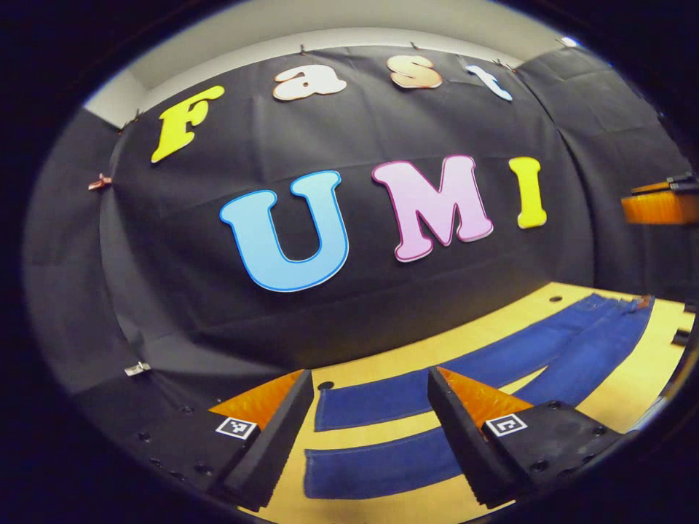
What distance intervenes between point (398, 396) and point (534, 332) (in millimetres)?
470

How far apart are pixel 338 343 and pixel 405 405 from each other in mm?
301

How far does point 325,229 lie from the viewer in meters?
0.55

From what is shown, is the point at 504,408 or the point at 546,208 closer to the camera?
the point at 504,408

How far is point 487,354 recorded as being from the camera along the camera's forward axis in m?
0.52

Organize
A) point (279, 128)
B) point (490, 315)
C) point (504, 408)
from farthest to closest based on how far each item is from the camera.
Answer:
1. point (490, 315)
2. point (279, 128)
3. point (504, 408)

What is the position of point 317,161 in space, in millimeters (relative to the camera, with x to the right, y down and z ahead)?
(-85, -292, 543)

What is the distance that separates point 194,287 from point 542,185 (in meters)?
1.27

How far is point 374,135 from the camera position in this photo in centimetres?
54.8

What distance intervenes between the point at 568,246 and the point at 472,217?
62.5cm

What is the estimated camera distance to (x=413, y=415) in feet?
1.25

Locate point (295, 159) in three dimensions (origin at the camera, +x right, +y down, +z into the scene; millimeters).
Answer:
(-144, -301, 537)

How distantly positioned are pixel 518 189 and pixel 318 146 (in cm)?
68.0

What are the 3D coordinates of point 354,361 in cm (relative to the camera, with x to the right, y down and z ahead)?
(1.3, 37.7, 71.6)

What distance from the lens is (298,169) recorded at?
21.28 inches

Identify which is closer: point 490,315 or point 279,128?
point 279,128

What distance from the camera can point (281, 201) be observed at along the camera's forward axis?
0.55 meters

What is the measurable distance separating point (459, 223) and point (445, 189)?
0.12m

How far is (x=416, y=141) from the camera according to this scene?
0.56 metres

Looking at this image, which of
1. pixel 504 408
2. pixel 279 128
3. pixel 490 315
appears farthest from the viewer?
pixel 490 315

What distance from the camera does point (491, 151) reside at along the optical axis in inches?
23.16

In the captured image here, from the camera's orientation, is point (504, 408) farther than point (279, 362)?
No

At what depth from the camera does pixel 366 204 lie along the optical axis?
57.2cm
